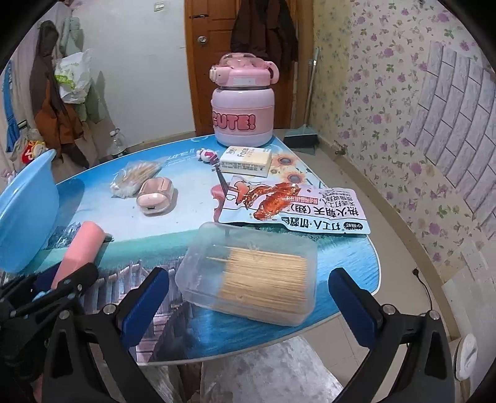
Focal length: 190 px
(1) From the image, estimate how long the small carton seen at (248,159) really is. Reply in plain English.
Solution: It measures roughly 6.5 cm.
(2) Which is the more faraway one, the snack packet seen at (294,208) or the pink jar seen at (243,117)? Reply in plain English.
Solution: The pink jar is the farther one.
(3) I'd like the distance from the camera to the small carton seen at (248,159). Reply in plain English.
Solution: 23.5 cm, roughly.
